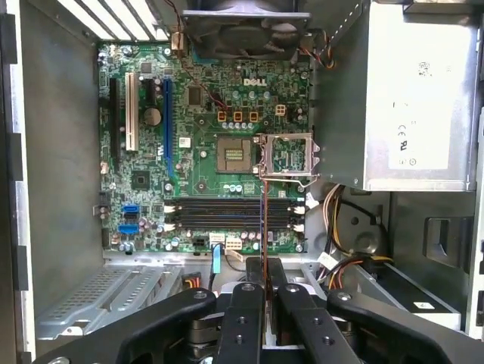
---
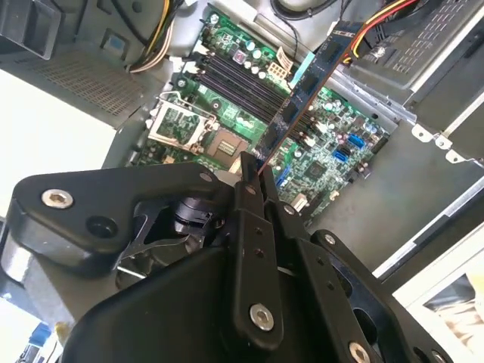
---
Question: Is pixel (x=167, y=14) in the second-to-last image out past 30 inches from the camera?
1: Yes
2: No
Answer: 2: No

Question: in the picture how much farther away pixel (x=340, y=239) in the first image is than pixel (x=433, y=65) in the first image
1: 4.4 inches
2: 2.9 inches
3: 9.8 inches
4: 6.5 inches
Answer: 4: 6.5 inches

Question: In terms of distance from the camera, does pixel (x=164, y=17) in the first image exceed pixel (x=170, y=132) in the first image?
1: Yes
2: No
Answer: 2: No

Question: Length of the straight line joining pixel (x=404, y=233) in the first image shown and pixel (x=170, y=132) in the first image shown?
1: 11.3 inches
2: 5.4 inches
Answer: 1: 11.3 inches

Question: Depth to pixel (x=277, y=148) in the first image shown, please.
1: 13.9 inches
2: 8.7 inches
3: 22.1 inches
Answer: 1: 13.9 inches

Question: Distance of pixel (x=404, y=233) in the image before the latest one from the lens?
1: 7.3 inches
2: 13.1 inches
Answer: 2: 13.1 inches

